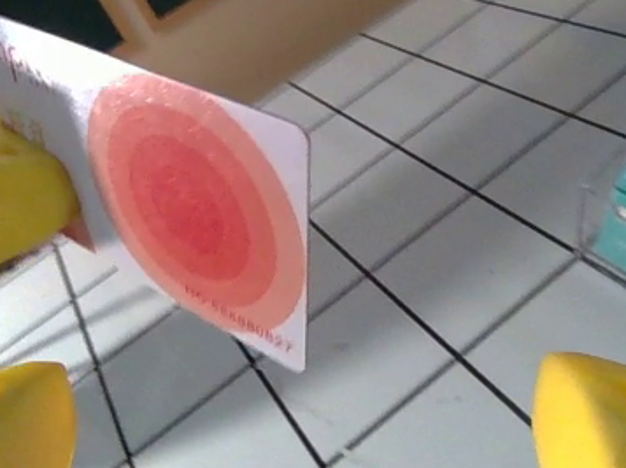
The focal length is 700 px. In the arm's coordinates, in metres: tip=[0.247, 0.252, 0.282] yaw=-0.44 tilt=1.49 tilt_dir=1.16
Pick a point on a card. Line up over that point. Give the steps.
Card: pixel (188, 211)
Spot straight below the gripper: below the image
Error right in the image ~ -0.018 m
Error up in the image ~ 0.040 m
Image right, in the arm's axes = (cos(yaw), sin(yaw)) = (cos(-0.44), sin(-0.44)) = (0.905, -0.426)
Image up, in the arm's axes = (-sin(yaw), cos(yaw)) = (0.426, 0.905)
Move = error right * image right + error up * image up = -0.018 * (0.905, -0.426) + 0.040 * (0.426, 0.905) = (0.001, 0.044) m
New position = tip + move = (0.247, 0.252) + (0.001, 0.044) = (0.248, 0.296) m
Distance to move = sqrt(0.001**2 + 0.044**2) = 0.044 m
Lined up already (within 0.02 m)? 0.044 >= 0.02, so no
